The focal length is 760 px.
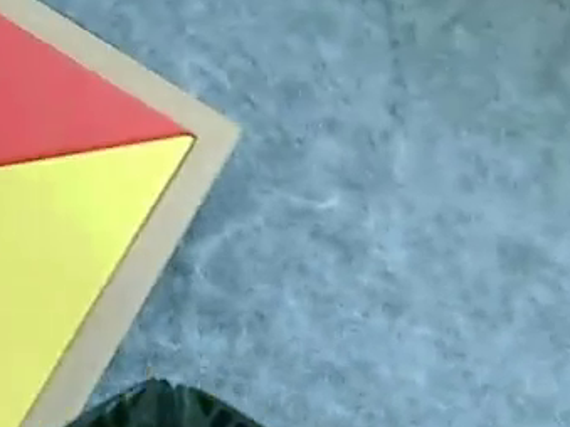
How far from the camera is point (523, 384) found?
0.216 meters

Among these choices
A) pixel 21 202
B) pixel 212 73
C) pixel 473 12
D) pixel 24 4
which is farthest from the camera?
pixel 473 12

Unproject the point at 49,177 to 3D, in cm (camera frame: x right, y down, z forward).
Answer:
(-5.6, -0.9, 17.7)

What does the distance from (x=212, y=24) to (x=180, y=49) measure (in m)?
0.014

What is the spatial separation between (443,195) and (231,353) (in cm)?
8.4

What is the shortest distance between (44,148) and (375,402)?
105 millimetres

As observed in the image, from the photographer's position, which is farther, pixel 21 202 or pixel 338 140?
pixel 338 140

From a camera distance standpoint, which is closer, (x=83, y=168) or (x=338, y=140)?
(x=83, y=168)

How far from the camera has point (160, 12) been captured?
0.216m

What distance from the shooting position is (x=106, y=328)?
0.171 meters

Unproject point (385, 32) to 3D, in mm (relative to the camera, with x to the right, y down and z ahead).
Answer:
(31, -56, 244)

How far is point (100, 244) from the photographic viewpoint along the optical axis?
0.177 m

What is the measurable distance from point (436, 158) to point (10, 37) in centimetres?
12.5

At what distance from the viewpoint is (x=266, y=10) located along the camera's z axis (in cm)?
23.0

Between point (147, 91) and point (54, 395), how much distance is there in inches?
3.19

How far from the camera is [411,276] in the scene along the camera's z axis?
21.5 cm

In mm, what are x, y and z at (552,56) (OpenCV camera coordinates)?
(88, -52, 266)

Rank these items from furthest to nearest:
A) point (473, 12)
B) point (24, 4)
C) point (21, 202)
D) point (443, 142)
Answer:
point (473, 12), point (443, 142), point (24, 4), point (21, 202)

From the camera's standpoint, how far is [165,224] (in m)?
0.185

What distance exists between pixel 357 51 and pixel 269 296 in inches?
3.37

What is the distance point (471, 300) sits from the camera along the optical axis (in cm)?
22.0

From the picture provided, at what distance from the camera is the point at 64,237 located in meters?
0.174
